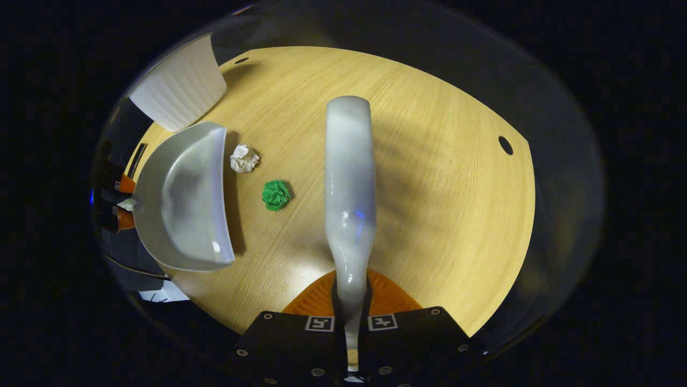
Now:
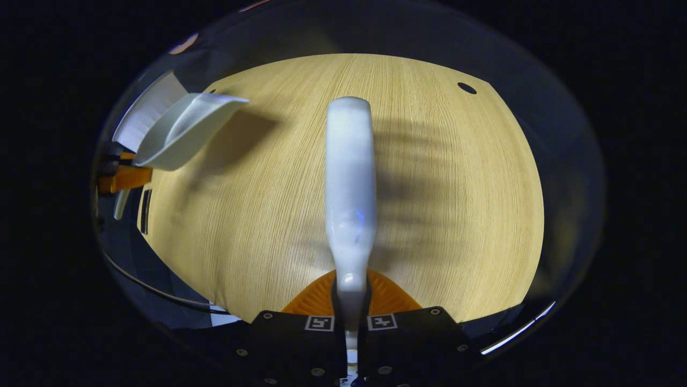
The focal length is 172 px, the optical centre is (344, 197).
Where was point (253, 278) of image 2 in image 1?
[225, 273]
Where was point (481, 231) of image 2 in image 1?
[451, 287]
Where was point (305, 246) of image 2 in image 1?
[284, 260]
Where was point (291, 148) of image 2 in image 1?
[300, 153]
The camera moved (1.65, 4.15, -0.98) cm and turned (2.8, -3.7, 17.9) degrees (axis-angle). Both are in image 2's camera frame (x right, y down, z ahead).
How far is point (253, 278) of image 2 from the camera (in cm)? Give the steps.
Same point in image 1: (225, 273)
Lens distortion: too large to triangulate
Estimated depth ~ 17.4 cm
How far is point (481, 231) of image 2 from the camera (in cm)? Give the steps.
Same point in image 1: (451, 287)
Lens distortion: too large to triangulate
Estimated depth ~ 15.7 cm
